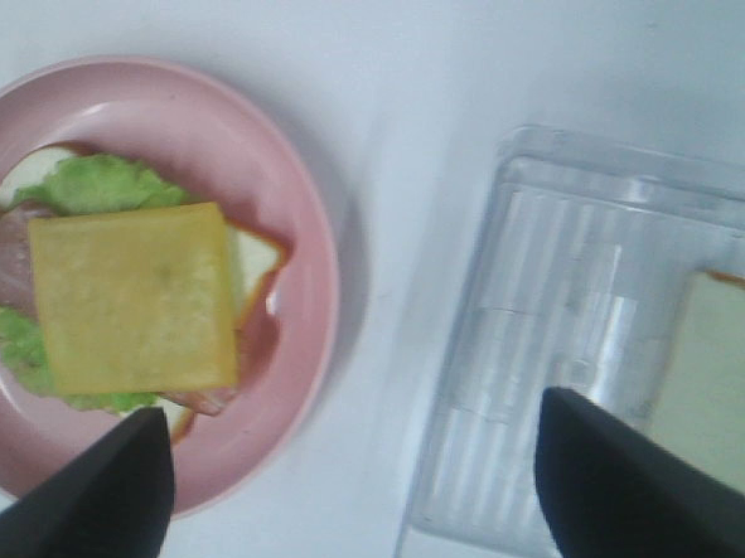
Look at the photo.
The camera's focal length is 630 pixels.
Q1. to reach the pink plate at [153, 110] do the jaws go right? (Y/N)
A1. N.

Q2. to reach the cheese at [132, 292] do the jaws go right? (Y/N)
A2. N.

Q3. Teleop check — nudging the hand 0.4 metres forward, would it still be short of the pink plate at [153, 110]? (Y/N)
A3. N.

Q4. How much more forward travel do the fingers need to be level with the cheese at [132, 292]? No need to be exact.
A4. Around 16 centimetres forward.

